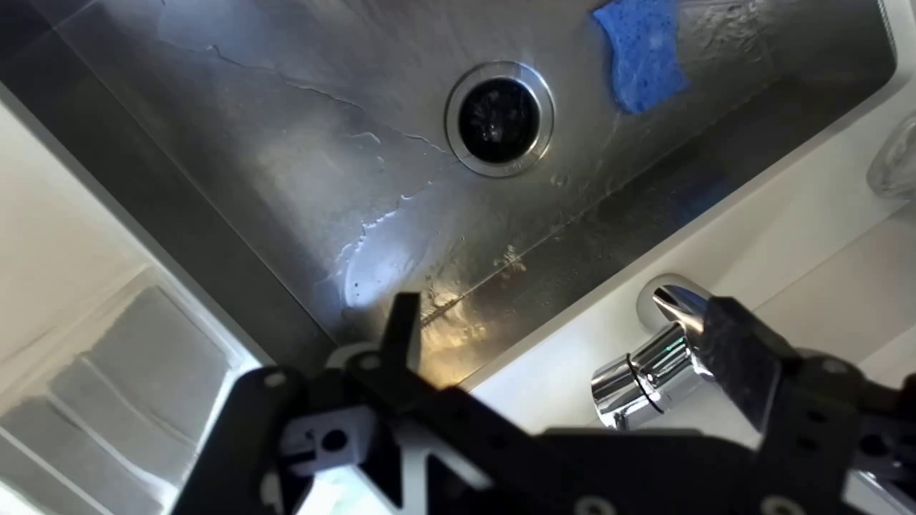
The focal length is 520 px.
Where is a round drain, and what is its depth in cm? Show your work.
Pixel: (501, 104)
Edge pixels: (499, 62), (499, 177)
Apparent size = 177 - 62 = 115 px
Physical size: about 11.5 cm
Depth = focal length * physical size / apparent size = 520 * 11.5 / 115 = 52.0 cm
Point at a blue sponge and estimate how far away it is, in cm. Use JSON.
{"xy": [637, 22], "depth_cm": 51.4}
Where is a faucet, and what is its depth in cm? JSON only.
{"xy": [640, 385], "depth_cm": 36.9}
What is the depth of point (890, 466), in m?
0.112
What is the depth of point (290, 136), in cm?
50.9
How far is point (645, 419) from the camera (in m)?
0.372
